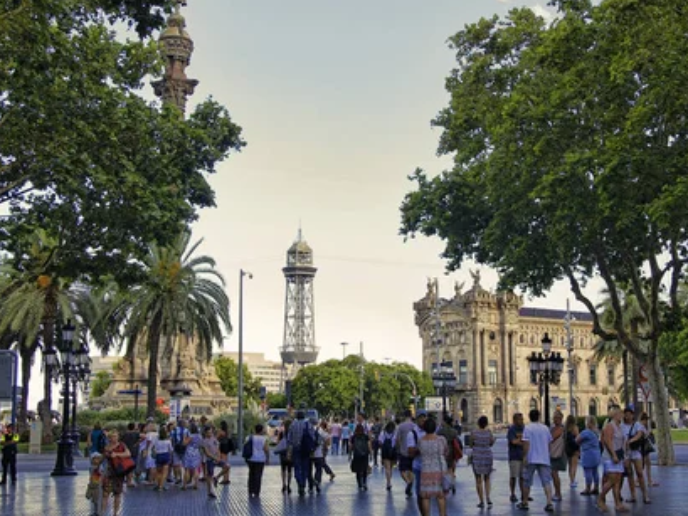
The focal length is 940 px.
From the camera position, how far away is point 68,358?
94.4 ft

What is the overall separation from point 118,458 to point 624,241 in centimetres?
1700

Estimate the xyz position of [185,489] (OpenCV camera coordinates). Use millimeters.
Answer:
(-3825, 5629, 22990)

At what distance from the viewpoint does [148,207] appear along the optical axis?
21234 mm

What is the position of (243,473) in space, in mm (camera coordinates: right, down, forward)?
(-3303, 7068, 31033)

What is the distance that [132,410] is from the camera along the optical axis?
5244cm

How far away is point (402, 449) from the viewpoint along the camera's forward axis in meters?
18.8

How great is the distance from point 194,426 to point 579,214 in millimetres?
12180

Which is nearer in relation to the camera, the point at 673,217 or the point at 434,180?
the point at 673,217

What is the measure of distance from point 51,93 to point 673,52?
41.8 feet

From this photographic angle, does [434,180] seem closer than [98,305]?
Yes

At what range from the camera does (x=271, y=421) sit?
70.1 metres

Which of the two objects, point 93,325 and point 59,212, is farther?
point 93,325

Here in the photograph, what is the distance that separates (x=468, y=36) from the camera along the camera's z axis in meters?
29.1

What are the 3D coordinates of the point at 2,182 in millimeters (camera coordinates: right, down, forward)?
(-7733, -1716, 21725)

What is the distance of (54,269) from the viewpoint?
24.0 meters

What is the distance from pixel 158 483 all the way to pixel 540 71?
1457cm

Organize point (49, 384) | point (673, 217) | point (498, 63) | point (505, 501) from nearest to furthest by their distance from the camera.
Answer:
point (505, 501)
point (673, 217)
point (498, 63)
point (49, 384)

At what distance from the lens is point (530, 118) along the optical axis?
24693mm

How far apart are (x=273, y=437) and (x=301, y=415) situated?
3759cm

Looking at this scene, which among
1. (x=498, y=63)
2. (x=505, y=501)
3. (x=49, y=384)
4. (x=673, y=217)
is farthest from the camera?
(x=49, y=384)

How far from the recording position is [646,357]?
99.0 ft

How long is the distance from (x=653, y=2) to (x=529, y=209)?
7705mm
